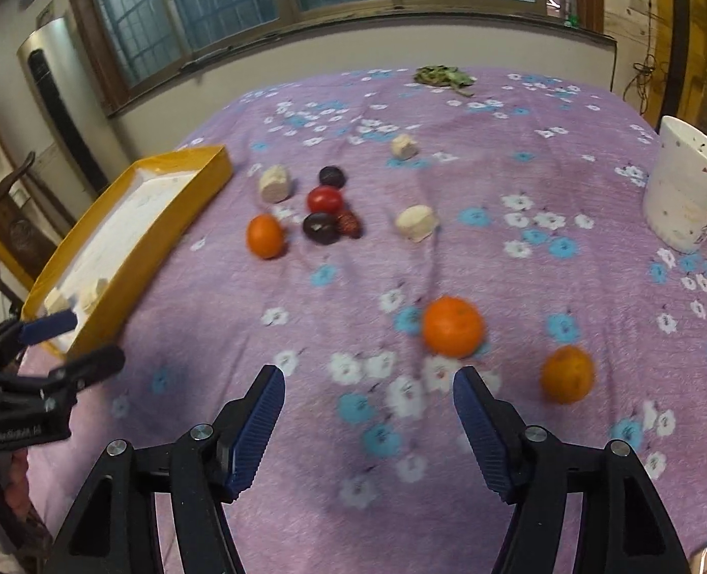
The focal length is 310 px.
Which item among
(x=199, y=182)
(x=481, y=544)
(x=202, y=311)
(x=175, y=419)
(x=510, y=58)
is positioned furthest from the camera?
(x=510, y=58)

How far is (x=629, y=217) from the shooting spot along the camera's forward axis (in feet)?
0.666

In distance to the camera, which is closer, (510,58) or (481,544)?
(481,544)

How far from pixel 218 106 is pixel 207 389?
160.4 cm

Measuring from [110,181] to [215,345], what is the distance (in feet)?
6.347

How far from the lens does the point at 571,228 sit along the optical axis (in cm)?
21.0

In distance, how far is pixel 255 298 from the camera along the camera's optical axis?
22.8cm

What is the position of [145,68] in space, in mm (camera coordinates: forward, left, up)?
(1293, 1351, 1397)

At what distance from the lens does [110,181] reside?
1.390 m

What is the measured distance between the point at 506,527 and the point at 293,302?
0.195m

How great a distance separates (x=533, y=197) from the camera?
239 millimetres

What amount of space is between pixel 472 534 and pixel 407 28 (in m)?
1.364

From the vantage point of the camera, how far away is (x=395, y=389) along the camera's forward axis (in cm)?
15.9

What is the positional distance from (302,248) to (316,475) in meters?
0.169

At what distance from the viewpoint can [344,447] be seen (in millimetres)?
151

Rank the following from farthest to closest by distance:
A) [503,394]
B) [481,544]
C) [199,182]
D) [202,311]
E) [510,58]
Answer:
[510,58]
[199,182]
[202,311]
[503,394]
[481,544]

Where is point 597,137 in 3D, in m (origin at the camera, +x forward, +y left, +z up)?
(0.290, -0.327, 0.204)

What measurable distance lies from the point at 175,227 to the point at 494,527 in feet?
1.204

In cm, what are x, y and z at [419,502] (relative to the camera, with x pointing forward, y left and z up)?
(12.5, -3.2, -10.6)

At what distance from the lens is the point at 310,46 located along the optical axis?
1012mm

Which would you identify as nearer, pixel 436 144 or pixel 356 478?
pixel 356 478

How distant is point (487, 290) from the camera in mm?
193

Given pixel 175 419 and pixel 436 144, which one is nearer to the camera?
pixel 175 419
